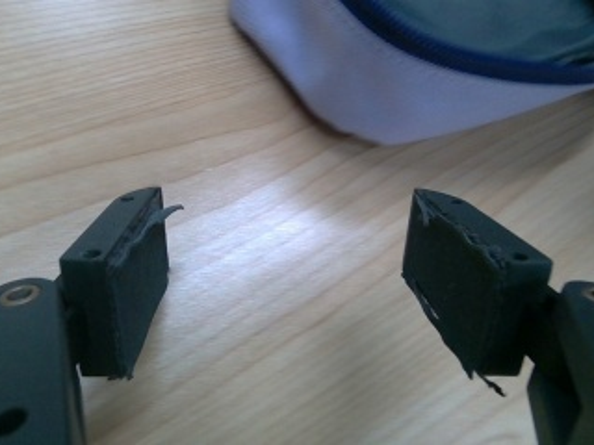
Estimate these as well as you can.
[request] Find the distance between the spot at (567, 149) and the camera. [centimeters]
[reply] roughly 18.8 centimeters
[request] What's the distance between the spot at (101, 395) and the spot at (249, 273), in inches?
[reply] roughly 1.9 inches
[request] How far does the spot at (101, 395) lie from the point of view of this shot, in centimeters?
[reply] roughly 9.1 centimeters
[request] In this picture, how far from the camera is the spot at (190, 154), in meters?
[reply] roughly 0.128 meters
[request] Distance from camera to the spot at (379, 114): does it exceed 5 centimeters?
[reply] yes
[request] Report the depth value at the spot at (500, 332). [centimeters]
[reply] roughly 7.4 centimeters
